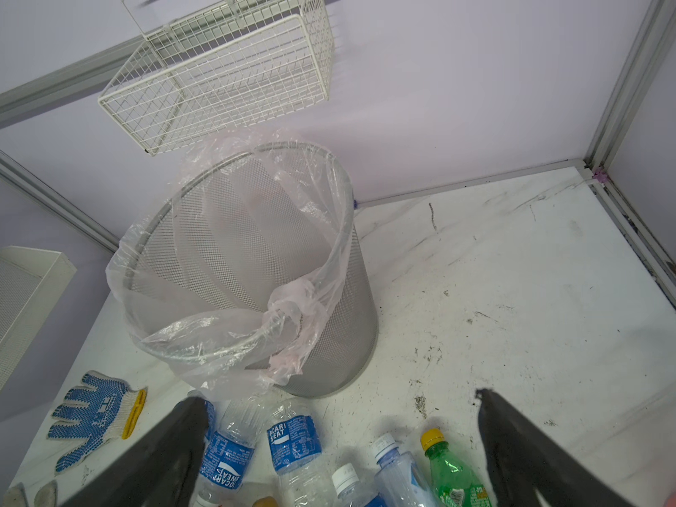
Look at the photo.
camera range to the point at (x=161, y=390) (cm) ... 54.9
range offset the point at (x=451, y=452) behind the point at (x=334, y=283) (cm) ... 11.2
spatial distance the point at (x=614, y=197) to the point at (x=451, y=452) (cm) ... 53.3
3D dist the point at (x=661, y=478) to the point at (x=161, y=390) (cm) ... 72.3
the point at (x=377, y=43) camera depth (cm) ... 42.7
farthest of the point at (x=55, y=484) and the point at (x=661, y=478) ... point at (x=55, y=484)
direct distance the point at (x=377, y=43)–the point at (x=334, y=283) (cm) ... 37.9
the point at (x=614, y=197) distance to camera (cm) ... 53.2
